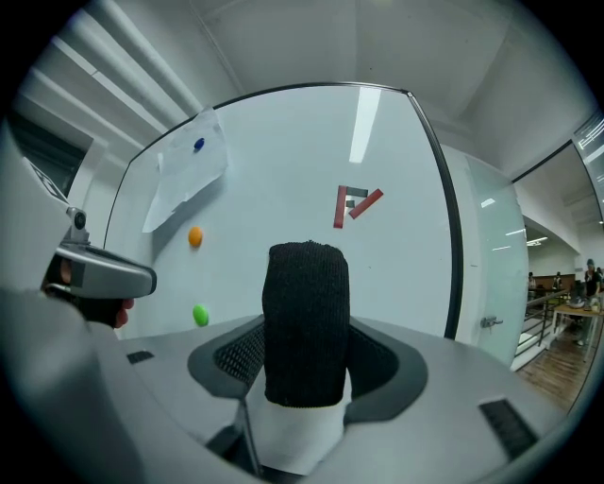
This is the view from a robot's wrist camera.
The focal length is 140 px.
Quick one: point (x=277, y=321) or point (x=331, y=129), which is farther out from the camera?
Point (x=331, y=129), by depth.

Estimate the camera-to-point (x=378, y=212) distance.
That's 0.158 metres.

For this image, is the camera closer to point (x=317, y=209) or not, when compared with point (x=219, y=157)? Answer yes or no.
Yes

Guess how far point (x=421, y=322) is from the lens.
Point (x=421, y=322) sits about 0.127 metres away.

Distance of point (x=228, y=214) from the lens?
Depth: 0.192 metres.

